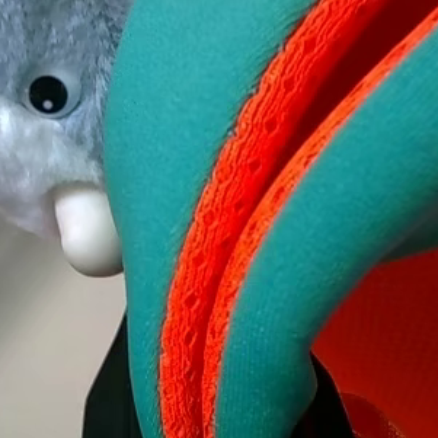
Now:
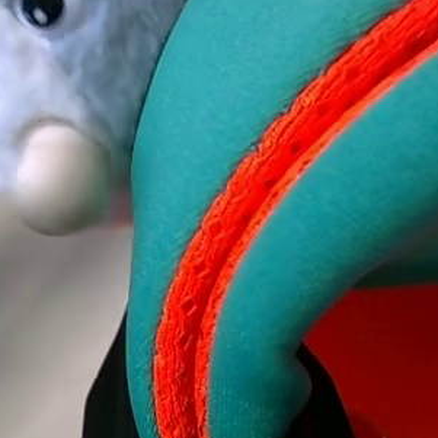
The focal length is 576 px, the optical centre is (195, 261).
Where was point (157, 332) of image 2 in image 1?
moved
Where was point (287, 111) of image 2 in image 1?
moved
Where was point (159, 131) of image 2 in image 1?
moved
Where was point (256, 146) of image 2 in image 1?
moved
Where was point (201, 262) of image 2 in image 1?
moved
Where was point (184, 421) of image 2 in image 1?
moved
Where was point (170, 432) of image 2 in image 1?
moved
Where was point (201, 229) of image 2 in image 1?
moved
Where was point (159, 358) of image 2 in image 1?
moved
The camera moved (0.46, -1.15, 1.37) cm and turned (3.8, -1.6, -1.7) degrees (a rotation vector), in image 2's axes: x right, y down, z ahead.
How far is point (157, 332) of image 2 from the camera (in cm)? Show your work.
In image 1: it moved, so can't triangulate
Depth ≈ 7.3 cm
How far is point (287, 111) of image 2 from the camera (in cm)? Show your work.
In image 1: it moved, so can't triangulate
Depth ≈ 6.5 cm
